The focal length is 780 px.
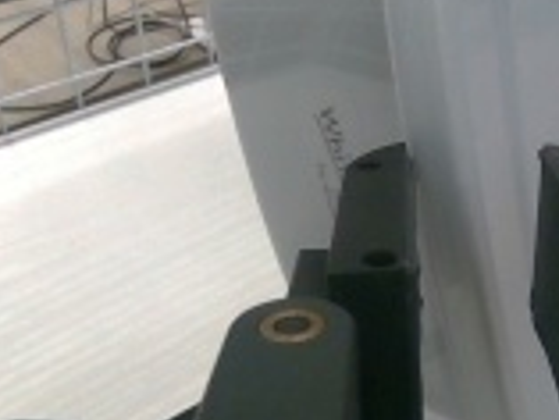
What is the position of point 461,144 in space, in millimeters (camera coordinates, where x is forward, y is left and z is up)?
(115, -28, 10)

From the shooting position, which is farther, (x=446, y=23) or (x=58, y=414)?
(x=58, y=414)

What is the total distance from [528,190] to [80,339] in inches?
14.31

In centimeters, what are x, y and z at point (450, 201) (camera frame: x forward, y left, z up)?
(12.1, -2.7, 0.1)

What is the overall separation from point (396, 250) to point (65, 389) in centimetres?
37.3

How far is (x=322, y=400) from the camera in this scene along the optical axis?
0.212ft

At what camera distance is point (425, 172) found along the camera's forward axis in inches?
4.77

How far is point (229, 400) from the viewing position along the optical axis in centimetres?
6.6

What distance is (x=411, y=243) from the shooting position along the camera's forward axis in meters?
0.09

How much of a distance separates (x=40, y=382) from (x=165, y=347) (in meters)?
0.06

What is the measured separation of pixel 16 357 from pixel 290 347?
40.3 cm

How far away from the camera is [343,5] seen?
0.14 meters

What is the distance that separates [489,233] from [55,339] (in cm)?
37.0

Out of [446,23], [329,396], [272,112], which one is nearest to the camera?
[329,396]

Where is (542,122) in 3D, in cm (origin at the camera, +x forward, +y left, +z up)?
(13.8, -4.9, 1.6)

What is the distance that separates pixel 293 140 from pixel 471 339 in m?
0.07

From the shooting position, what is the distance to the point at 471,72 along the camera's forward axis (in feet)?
0.38

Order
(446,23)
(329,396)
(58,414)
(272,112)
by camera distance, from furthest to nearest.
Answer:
1. (58,414)
2. (272,112)
3. (446,23)
4. (329,396)

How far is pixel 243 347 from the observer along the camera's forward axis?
2.87 inches

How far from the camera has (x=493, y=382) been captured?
131 mm

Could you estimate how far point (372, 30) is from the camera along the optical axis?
134mm
